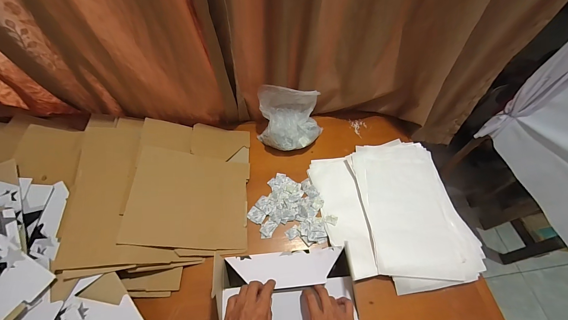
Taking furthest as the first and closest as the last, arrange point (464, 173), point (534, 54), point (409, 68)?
point (464, 173)
point (534, 54)
point (409, 68)

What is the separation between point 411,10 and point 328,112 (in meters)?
0.398

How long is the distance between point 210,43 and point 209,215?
456 mm

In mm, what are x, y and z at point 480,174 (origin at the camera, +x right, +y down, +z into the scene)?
(1214, 89, 1571)

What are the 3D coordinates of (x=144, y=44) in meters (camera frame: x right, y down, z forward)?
(-0.335, -0.277, 0.611)

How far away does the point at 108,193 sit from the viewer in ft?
2.072

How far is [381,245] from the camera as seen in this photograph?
0.680m

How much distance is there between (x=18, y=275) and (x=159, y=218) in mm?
277

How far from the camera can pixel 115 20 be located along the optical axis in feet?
1.806

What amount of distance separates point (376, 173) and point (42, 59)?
3.133 ft

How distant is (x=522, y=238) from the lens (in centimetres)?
134.2

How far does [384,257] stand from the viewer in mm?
661

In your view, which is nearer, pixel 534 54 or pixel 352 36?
pixel 352 36

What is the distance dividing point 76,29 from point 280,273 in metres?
0.679

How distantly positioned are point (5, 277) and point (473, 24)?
1145mm

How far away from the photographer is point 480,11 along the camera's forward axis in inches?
22.10

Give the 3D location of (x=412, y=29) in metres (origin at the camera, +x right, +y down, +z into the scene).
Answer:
(0.346, -0.349, 0.683)

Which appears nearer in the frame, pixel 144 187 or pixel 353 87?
pixel 144 187

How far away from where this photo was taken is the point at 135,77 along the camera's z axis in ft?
2.207

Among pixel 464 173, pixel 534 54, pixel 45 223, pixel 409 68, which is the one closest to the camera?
pixel 45 223

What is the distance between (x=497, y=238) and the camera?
4.947 feet

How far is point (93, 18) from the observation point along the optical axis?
0.530m

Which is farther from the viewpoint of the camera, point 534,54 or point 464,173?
point 464,173
